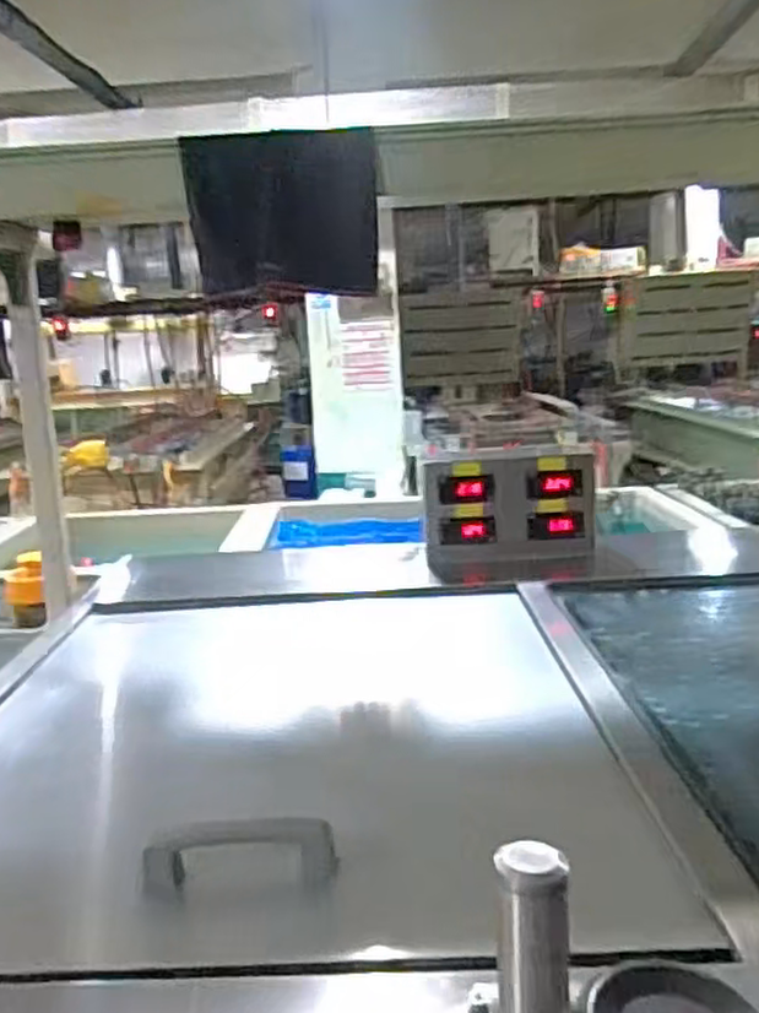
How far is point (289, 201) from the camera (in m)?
1.215
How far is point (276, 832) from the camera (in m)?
0.617
